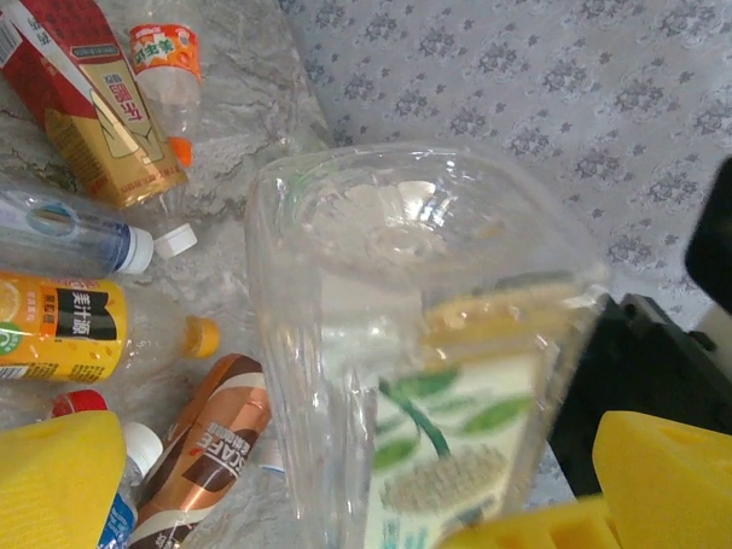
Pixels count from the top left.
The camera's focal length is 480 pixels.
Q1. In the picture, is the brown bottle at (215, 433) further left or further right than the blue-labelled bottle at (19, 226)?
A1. right

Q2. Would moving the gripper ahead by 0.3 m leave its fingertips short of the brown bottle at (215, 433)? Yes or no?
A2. no

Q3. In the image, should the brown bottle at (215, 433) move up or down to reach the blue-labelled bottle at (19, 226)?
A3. up

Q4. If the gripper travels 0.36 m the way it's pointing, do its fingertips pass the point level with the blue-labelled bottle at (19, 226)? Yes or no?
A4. yes

